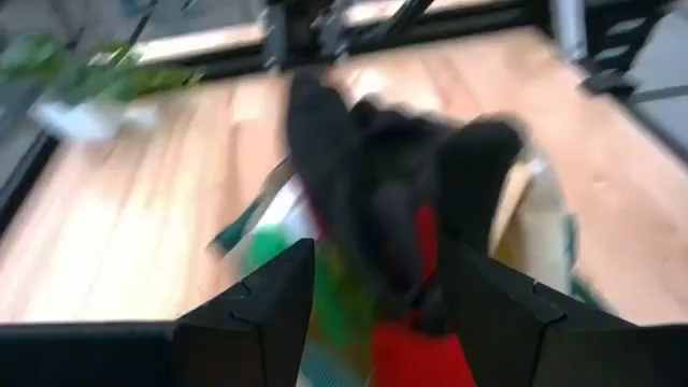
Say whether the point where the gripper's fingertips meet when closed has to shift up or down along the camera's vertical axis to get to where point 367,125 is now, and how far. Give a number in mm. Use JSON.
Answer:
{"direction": "up", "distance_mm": 52}

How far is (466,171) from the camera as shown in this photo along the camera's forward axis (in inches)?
5.02

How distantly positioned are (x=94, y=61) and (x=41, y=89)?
68 mm

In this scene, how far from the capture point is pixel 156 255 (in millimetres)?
346

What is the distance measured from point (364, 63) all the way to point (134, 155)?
0.353 meters

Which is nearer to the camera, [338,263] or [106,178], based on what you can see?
[338,263]

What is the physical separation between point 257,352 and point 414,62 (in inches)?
21.15

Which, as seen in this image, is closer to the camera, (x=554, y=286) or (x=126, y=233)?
(x=554, y=286)

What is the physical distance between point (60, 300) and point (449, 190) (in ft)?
1.238

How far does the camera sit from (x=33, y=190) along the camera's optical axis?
1.411ft

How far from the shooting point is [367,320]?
14.3 cm

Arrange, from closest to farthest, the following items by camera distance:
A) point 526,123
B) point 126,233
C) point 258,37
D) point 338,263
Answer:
point 338,263
point 126,233
point 526,123
point 258,37

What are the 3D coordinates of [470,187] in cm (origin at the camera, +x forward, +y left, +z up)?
(12.9, -4.6, 0.3)

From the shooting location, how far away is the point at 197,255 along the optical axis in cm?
34.0

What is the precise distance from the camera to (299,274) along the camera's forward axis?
0.083 m

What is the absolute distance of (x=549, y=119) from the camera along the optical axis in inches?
16.38

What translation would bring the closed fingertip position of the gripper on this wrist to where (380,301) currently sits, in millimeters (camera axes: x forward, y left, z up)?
(28, -3, -22)

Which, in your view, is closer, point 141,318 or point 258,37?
point 141,318

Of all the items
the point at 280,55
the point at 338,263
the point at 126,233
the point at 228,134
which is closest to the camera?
the point at 338,263

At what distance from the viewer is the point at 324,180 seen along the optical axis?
14.6 centimetres

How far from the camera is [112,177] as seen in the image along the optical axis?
0.431 m

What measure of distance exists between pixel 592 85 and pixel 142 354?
0.553 metres

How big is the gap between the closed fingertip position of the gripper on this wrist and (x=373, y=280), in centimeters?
3.0

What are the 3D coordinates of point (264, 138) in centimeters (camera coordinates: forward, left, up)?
(44.5, 10.5, 7.5)

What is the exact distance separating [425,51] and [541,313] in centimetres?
55.7

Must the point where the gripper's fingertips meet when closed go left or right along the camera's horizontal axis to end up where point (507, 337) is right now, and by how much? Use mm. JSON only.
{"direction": "right", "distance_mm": 22}

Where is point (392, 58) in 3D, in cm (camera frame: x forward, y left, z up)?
(54.3, -7.2, 21.6)
